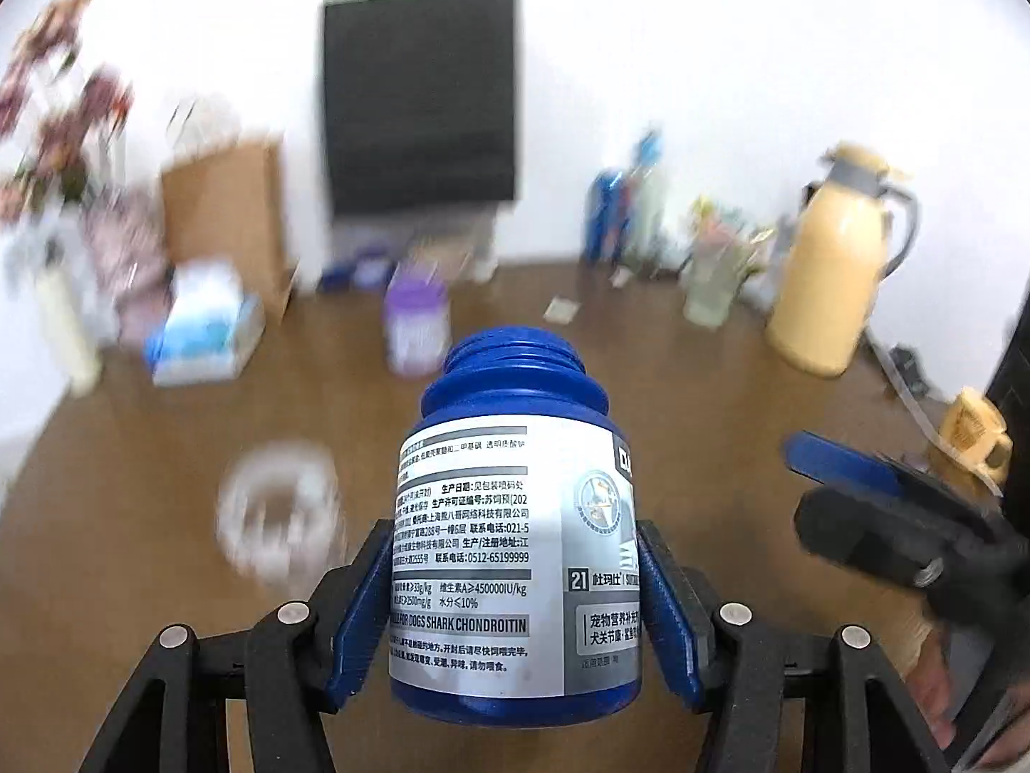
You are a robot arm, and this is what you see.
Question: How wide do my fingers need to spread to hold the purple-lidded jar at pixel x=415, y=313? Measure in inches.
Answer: ~2.6 inches

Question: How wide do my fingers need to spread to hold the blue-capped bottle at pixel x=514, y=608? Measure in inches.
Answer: ~2.1 inches

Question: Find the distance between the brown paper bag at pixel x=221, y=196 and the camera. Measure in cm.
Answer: ~44.4 centimetres

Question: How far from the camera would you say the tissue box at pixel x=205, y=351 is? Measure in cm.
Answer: ~40.3 centimetres

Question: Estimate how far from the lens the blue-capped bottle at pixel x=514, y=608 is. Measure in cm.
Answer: ~7.7 centimetres

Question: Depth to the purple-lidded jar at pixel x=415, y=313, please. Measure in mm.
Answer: ~401 millimetres

